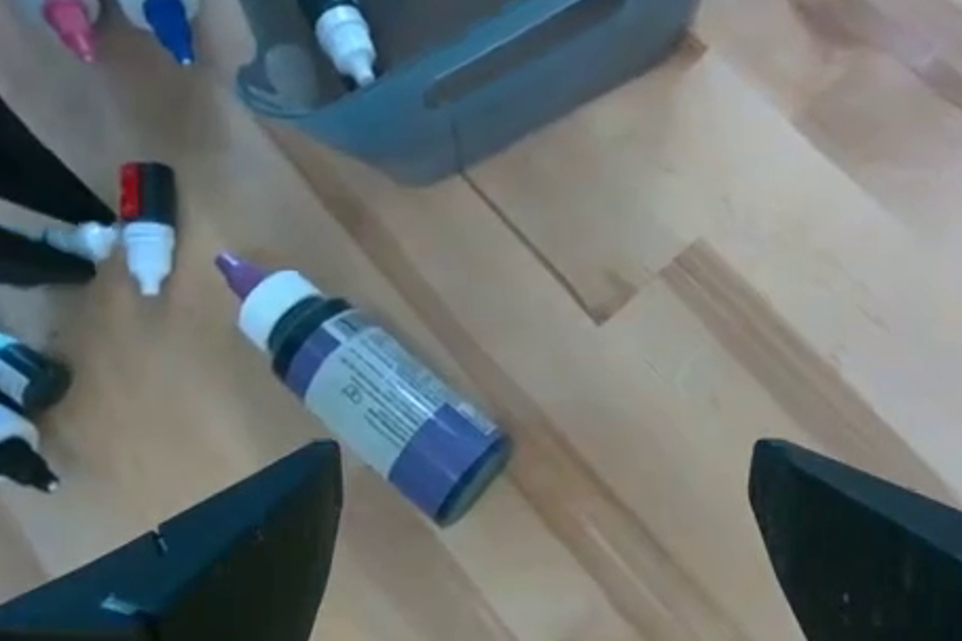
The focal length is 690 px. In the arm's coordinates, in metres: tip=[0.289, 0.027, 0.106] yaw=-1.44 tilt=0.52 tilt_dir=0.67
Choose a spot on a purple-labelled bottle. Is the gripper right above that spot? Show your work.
Purple-labelled bottle: pixel (379, 398)
Going straight down, the gripper lands at: (634, 453)
Error right in the picture ≈ -0.072 m
Error up in the picture ≈ 0.017 m
Picture right, in the arm's axes = (cos(yaw), sin(yaw)) = (cos(-1.44), sin(-1.44)) = (0.130, -0.991)
Picture up, in the arm's axes = (-sin(yaw), cos(yaw)) = (0.991, 0.130)
Move = error right * picture right + error up * picture up = -0.072 * (0.130, -0.991) + 0.017 * (0.991, 0.130) = (0.007, 0.074) m
New position = tip + move = (0.289, 0.027) + (0.007, 0.074) = (0.296, 0.101) m
Distance to move = sqrt(0.007^2 + 0.074^2) = 0.074 m
Lined up (within 0.02 m)? 0.074 >= 0.02, so no
